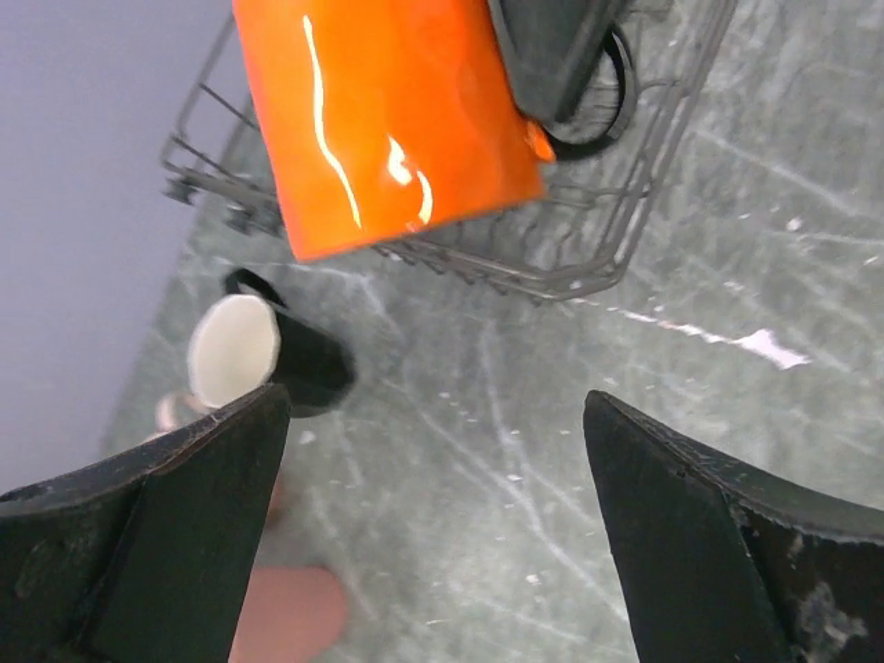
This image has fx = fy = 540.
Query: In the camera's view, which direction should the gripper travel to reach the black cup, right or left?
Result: left
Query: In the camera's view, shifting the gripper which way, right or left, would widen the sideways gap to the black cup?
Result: right
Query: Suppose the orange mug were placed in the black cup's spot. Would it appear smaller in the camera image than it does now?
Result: yes
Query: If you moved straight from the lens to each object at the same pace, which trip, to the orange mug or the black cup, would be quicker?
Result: the orange mug
